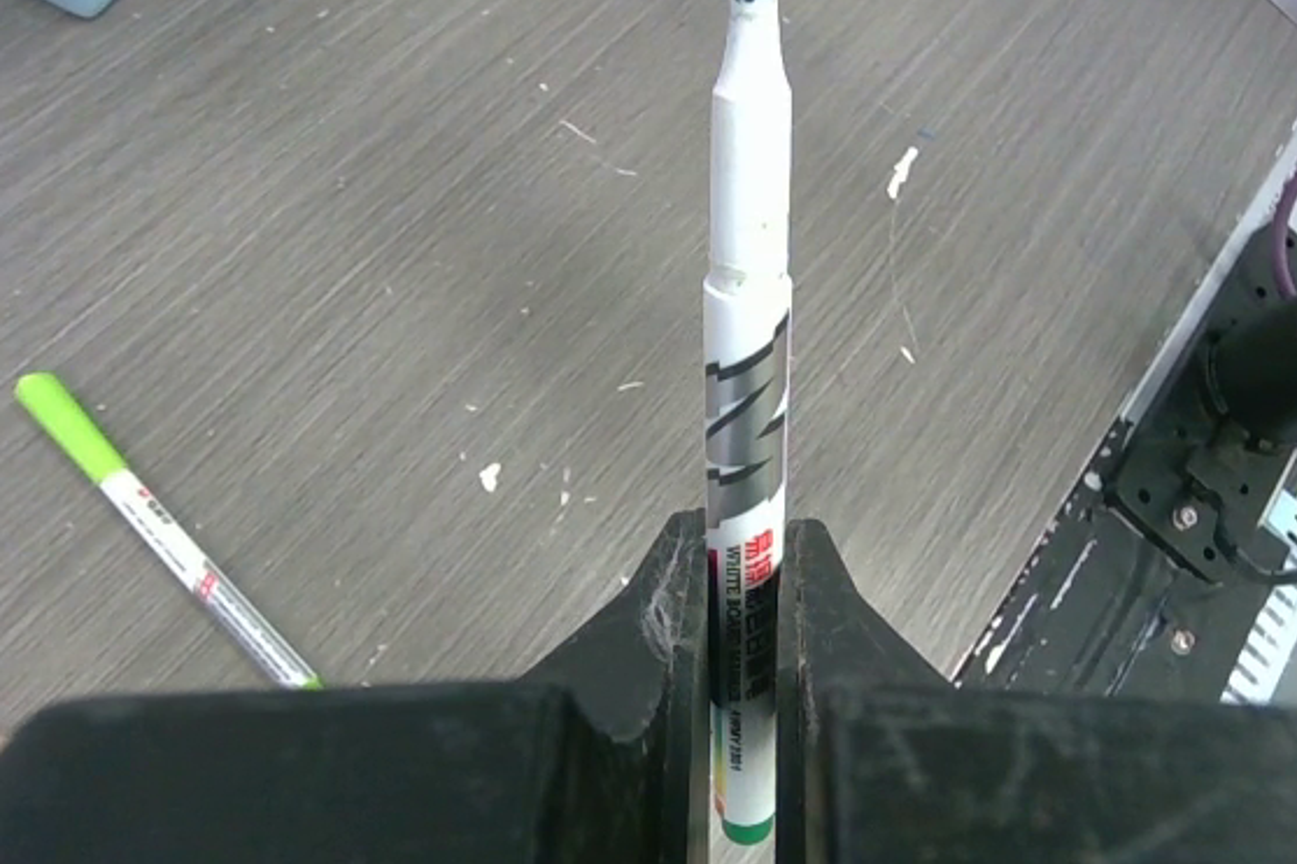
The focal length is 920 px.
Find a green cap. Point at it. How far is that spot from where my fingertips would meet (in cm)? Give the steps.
Where the fingertips would meet: at (732, 530), depth: about 14.9 cm
Green cap: at (43, 397), depth: about 29.2 cm
Forward = object depth - fingertip depth = 29.2 - 14.9 = 14.3 cm
Right of the fingertips: about -22.5 cm
Down from the fingertips: about -2.6 cm
Distance = sqrt(forward^2 + right^2 + down^2) = sqrt(14.3^2 + (-22.5)^2 + (-2.6)^2) = 26.8 cm
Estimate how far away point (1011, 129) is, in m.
0.454
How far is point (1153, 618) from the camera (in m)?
0.399
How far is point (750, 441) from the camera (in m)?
0.107
